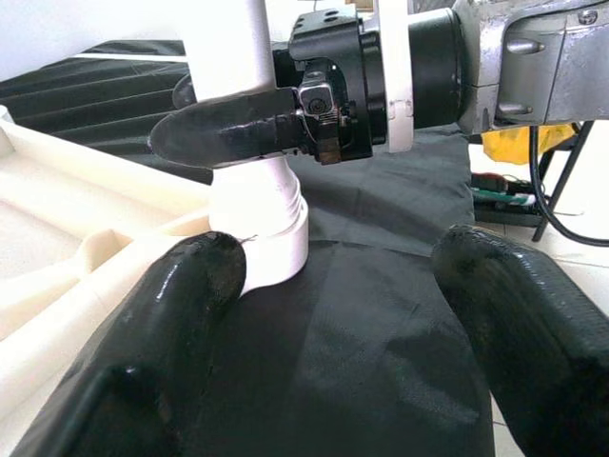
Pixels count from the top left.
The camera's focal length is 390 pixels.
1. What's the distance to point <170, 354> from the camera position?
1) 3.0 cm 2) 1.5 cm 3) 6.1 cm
3)
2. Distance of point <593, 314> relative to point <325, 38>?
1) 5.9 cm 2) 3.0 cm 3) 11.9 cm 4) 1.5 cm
3)
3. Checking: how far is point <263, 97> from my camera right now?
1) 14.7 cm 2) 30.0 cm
1)
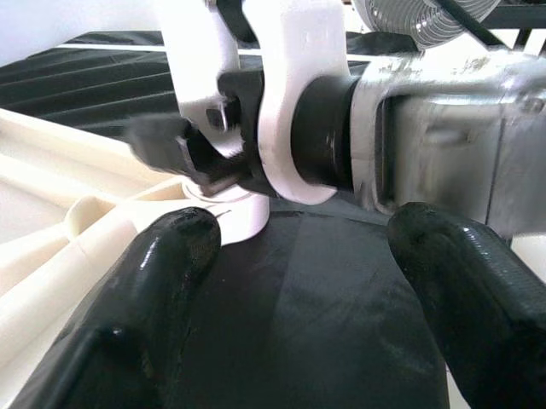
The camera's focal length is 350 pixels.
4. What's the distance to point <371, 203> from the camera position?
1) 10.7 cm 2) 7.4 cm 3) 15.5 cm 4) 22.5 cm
1)
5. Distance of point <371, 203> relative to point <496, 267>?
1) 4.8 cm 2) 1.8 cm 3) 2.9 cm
1)
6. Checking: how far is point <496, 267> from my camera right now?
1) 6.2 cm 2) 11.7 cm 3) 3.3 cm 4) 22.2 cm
1)
